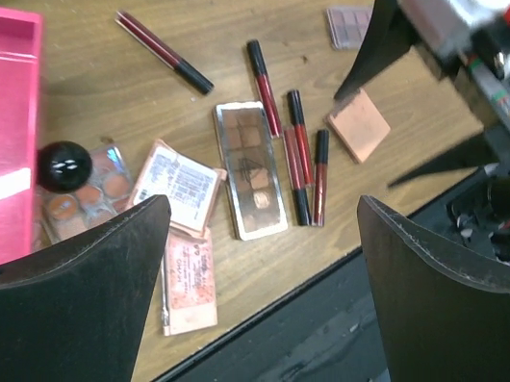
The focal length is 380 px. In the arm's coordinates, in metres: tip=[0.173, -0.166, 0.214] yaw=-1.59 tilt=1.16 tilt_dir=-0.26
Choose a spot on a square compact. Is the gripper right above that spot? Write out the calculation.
Square compact: pixel (74, 213)
Where the gripper would land: (159, 223)
Offset right in the picture ≈ -0.066 m
Offset up in the picture ≈ 0.007 m
Picture right, in the arm's axes = (cos(yaw), sin(yaw)) = (cos(-1.59), sin(-1.59)) = (-0.019, -1.000)
Picture up, in the arm's axes = (-sin(yaw), cos(yaw)) = (1.000, -0.019)
Move = offset right × picture right + offset up × picture up = -0.066 × (-0.019, -1.000) + 0.007 × (1.000, -0.019) = (0.008, 0.066) m
Target = tip + move = (0.173, -0.166) + (0.008, 0.066) = (0.181, -0.100) m
Length of the move = √(0.008² + 0.066²) = 0.066 m
Lined up (within 0.02 m)? 0.066 ≥ 0.02, so no
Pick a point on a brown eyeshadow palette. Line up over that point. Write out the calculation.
Brown eyeshadow palette: pixel (247, 153)
Where the gripper would land: (159, 223)
Offset right in the picture ≈ 0.077 m
Offset up in the picture ≈ 0.067 m
Picture right, in the arm's axes = (cos(yaw), sin(yaw)) = (cos(-1.59), sin(-1.59)) = (-0.019, -1.000)
Picture up, in the arm's axes = (-sin(yaw), cos(yaw)) = (1.000, -0.019)
Move = offset right × picture right + offset up × picture up = 0.077 × (-0.019, -1.000) + 0.067 × (1.000, -0.019) = (0.066, -0.078) m
Target = tip + move = (0.173, -0.166) + (0.066, -0.078) = (0.239, -0.244) m
Length of the move = √(0.066² + (-0.078)²) = 0.102 m
Lined up before moving (within 0.02 m)? 0.102 ≥ 0.02, so no
